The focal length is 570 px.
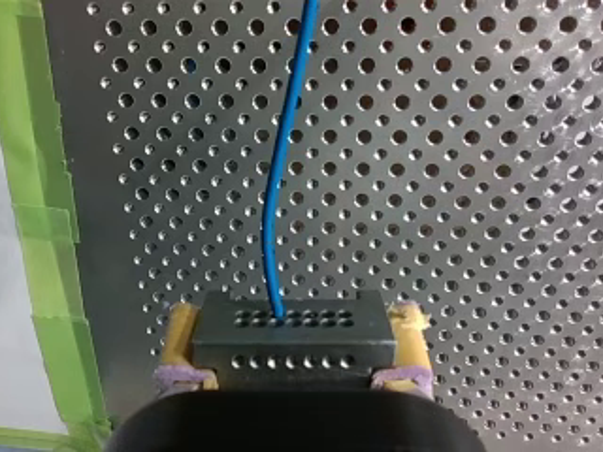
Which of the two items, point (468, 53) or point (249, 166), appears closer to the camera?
point (468, 53)

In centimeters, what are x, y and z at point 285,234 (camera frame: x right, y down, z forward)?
(-1.0, 0.5, 36.4)

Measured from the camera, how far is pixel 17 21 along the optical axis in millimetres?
318

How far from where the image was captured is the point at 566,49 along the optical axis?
298 mm

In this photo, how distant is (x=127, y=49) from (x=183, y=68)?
0.033 meters

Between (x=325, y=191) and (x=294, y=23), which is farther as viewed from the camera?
(x=325, y=191)

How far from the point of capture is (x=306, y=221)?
35.8 centimetres

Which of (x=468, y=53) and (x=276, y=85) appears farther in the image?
(x=276, y=85)

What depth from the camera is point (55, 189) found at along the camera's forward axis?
364 mm

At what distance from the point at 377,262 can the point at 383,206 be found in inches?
1.62

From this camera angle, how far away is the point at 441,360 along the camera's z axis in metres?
0.407

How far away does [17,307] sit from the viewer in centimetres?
41.3

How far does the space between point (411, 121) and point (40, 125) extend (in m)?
0.222

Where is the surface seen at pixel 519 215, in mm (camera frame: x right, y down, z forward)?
(130, -6, 343)

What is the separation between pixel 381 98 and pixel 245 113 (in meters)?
0.078

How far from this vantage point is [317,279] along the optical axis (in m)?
0.378

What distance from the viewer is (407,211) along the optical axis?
13.72 inches
